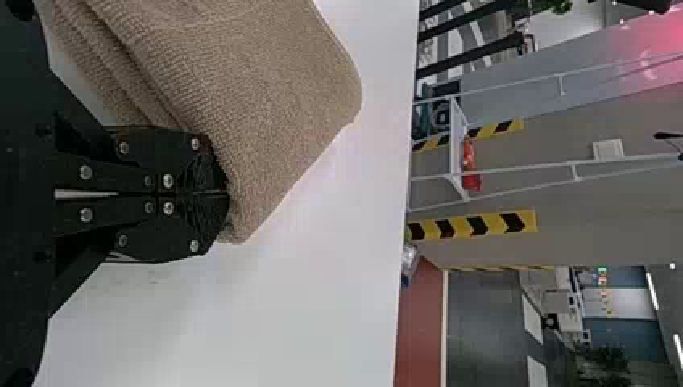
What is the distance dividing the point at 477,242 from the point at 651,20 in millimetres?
1611

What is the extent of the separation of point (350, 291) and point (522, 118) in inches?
84.52

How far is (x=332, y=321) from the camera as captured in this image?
312 mm

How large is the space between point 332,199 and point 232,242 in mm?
130

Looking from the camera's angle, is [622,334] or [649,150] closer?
[649,150]

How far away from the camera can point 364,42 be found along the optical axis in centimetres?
44.5

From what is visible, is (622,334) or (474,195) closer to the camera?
(474,195)

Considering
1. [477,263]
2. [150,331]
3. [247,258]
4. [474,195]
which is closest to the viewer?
[150,331]

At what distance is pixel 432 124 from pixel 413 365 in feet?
5.457

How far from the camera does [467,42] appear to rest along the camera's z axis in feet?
16.768

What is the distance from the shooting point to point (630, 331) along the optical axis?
34.945ft

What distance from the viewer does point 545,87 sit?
2127 millimetres

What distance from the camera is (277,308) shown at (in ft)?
0.858

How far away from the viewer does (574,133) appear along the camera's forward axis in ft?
6.237

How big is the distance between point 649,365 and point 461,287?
36.961 feet

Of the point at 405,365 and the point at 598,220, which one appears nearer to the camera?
the point at 598,220

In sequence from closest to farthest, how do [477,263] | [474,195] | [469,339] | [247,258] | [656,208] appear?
[247,258] → [656,208] → [474,195] → [477,263] → [469,339]

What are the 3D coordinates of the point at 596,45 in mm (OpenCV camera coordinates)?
(1521, -889, 2107)

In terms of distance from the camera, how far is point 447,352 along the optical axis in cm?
273.6

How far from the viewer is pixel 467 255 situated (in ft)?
7.911

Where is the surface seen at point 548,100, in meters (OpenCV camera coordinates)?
(1.208, -0.547, 2.080)

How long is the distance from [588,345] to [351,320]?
46.269 ft

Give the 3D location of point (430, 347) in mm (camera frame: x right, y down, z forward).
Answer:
(606, 1119, 2509)
